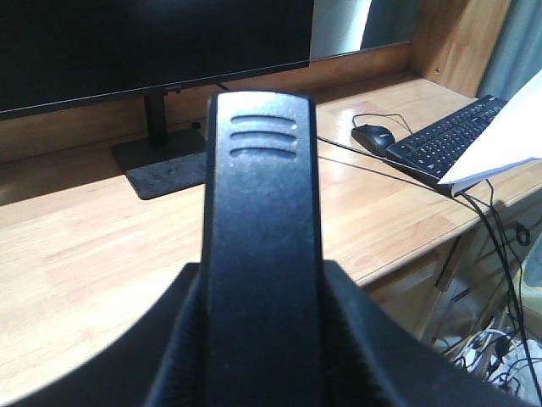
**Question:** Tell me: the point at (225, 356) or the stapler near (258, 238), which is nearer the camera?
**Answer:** point at (225, 356)

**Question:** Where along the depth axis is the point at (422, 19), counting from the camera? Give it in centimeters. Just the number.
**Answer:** 116.7

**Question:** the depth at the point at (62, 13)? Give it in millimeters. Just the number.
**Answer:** 532

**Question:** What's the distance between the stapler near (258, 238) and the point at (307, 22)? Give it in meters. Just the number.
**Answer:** 0.712

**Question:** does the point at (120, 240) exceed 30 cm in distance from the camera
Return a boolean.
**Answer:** true

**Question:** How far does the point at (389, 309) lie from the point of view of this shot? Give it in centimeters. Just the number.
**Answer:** 76.8

